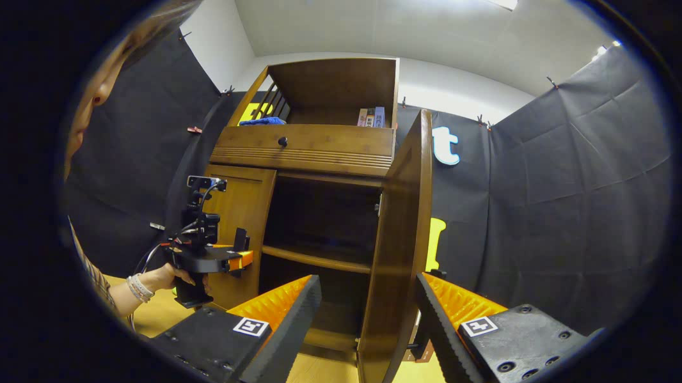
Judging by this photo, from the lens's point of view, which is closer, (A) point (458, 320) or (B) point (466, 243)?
(A) point (458, 320)

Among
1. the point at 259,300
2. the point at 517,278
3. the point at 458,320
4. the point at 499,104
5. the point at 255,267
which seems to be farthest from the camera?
the point at 499,104

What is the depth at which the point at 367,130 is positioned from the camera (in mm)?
523

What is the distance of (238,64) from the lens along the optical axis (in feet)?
5.91

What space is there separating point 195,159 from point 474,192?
170.5cm

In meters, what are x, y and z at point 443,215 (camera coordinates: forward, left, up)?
(0.956, -0.519, -0.144)

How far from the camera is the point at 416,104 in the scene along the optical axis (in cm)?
128.0

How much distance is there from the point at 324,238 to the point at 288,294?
73.8 cm

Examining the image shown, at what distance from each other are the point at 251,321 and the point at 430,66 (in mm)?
2697

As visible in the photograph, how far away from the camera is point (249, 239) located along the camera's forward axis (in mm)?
489

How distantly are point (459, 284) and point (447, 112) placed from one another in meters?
1.21

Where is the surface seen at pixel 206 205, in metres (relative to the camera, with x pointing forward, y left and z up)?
(0.544, 0.423, -0.054)

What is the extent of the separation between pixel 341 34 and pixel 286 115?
1652 millimetres

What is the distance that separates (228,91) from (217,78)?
2.246 feet

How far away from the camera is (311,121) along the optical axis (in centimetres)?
104.8

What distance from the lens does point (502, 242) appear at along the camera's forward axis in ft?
2.42

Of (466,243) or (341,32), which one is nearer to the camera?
(466,243)

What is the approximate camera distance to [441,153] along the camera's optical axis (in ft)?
3.35

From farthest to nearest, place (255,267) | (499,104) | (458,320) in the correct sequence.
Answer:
1. (499,104)
2. (255,267)
3. (458,320)

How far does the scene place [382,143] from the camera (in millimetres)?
498

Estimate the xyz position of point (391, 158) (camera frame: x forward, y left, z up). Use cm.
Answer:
(47.8, -12.2, 9.1)

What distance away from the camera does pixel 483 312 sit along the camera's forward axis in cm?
6.7

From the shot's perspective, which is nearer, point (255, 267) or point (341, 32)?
point (255, 267)
